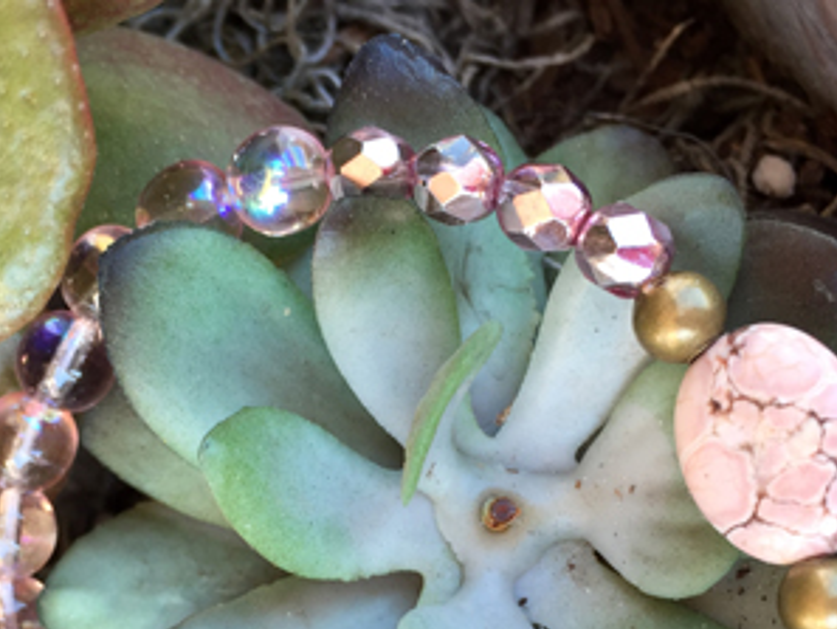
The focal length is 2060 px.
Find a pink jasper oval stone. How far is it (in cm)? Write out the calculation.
Pixel: (779, 444)
Edges: (734, 331), (821, 551)
Size in the image = sqrt((821 - 734)^2 + (551 - 331)^2) = 237 px
Actual size ≈ 1.7 cm
Distance = focal length * actual size / size in the image = 2060 * 1.7 / 237 = 14.8 cm
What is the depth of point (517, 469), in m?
0.158
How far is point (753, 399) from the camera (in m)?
0.145
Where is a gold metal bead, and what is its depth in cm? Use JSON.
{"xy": [827, 602], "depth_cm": 14.8}
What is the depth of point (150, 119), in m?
0.170
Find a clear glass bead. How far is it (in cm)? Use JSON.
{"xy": [280, 181], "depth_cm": 15.8}
